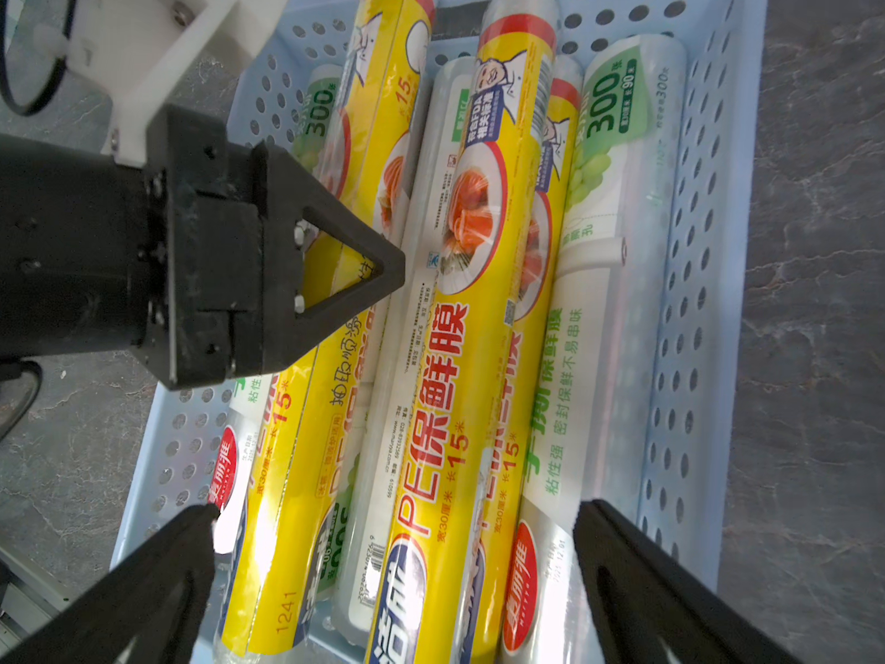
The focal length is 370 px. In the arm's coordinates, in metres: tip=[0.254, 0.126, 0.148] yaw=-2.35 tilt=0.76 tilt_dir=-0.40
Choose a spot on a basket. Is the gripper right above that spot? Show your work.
Basket: pixel (718, 29)
Going straight down, the gripper lands at: (446, 489)
Offset right in the image: about 0.126 m
Offset up in the image: about 0.184 m
Image right, in the arm's axes = (cos(yaw), sin(yaw)) = (cos(-2.35), sin(-2.35)) = (-0.703, -0.711)
Image up, in the arm's axes = (-sin(yaw), cos(yaw)) = (0.711, -0.703)
Move = offset right * image right + offset up * image up = 0.126 * (-0.703, -0.711) + 0.184 * (0.711, -0.703) = (0.042, -0.219) m
Goal = tip + move = (0.254, 0.126) + (0.042, -0.219) = (0.296, -0.093) m
Length of the move = sqrt(0.042^2 + (-0.219)^2) = 0.223 m
Lined up (within 0.02 m)? 0.223 >= 0.02, so no
